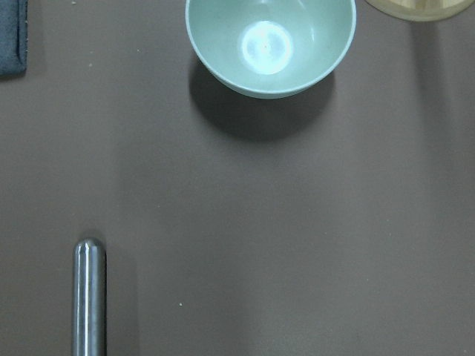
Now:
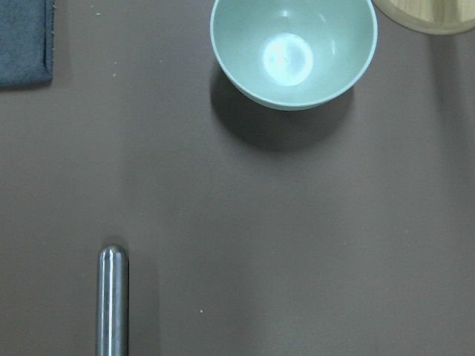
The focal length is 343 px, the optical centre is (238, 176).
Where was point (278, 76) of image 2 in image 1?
[258, 64]
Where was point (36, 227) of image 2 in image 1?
[10, 221]
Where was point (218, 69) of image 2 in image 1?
[195, 57]
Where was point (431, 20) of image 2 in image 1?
[412, 6]
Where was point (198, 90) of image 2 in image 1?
[176, 79]
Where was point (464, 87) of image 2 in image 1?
[446, 75]
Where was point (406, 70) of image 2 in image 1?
[387, 58]
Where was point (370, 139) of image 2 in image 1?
[352, 127]
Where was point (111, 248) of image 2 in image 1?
[87, 242]
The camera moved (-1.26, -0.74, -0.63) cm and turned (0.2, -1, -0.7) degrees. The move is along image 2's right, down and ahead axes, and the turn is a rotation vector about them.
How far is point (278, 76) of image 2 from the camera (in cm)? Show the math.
In image 1: (258, 64)
Lens distortion: small
Without the rotation = (258, 64) rotated by (-0.2, 1, 0.7) degrees = (265, 65)
Disparity in x = 265 − 278 = -13 px
Pixels from centre = 265 − 238 = 27 px
Depth = (focal length × move right − pixels from centre × move ahead) / disparity = (343 × (-1.26) − 27 × (-0.63)) / (-13) = (-432.18 − (-17.01)) / (-13) = -415.17 / (-13) = 31.9 cm
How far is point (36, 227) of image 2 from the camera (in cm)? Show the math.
In image 1: (10, 221)
Lens distortion: small
Without the rotation = (10, 221) rotated by (-0.2, 1, 0.7) degrees = (18, 219)
Disparity in x = 18 − 36 = -18 px
Pixels from centre = 18 − 238 = -220 px
Depth = (focal length × move right − pixels from centre × move ahead) / disparity = (343 × (-1.26) − (-220) × (-0.63)) / (-18) = (-432.18 − 138.6) / (-18) = -570.78 / (-18) = 31.7 cm
